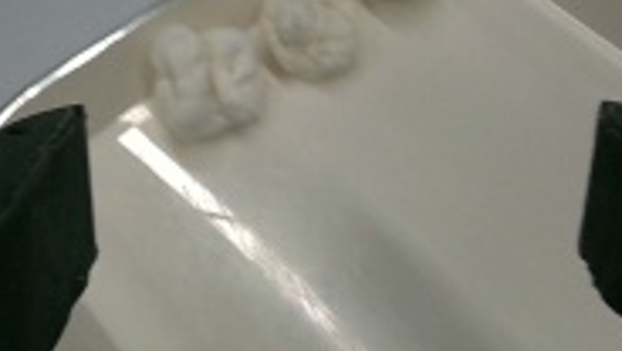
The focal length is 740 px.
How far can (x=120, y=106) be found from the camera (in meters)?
0.163

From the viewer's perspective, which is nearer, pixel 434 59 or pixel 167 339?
pixel 167 339

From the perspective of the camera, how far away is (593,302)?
5.85 inches

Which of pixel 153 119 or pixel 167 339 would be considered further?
pixel 153 119

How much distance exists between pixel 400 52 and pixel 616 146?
9.1 centimetres

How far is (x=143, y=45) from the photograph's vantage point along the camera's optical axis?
16.0 centimetres

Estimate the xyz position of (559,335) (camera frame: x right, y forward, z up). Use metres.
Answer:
(0.047, 0.145, -0.030)

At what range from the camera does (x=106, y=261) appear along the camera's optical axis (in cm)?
15.0

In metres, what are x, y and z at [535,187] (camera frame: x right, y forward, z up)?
(0.048, 0.160, -0.002)

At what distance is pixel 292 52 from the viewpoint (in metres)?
0.166

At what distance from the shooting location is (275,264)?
150 mm

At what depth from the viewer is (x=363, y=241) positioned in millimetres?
153

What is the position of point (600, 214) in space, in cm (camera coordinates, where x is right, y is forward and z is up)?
(3.6, 9.3, -0.5)

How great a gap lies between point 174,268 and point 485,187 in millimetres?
67

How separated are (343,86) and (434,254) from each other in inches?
1.75

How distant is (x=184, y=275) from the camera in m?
0.149

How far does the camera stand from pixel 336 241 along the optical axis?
153 millimetres

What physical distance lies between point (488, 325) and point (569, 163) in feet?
0.137

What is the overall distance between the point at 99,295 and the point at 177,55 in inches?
2.06

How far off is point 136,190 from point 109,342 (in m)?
0.032
